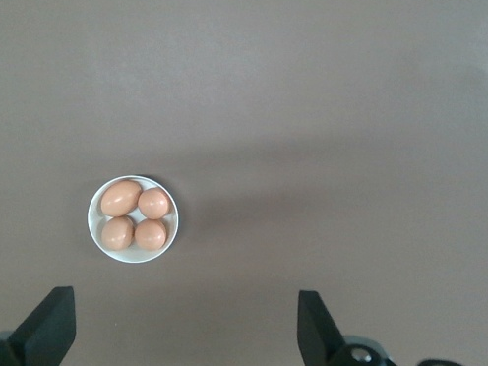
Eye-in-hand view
Only counting the approach direction, the topmost egg is forward of the fingertip plane by 344mm.
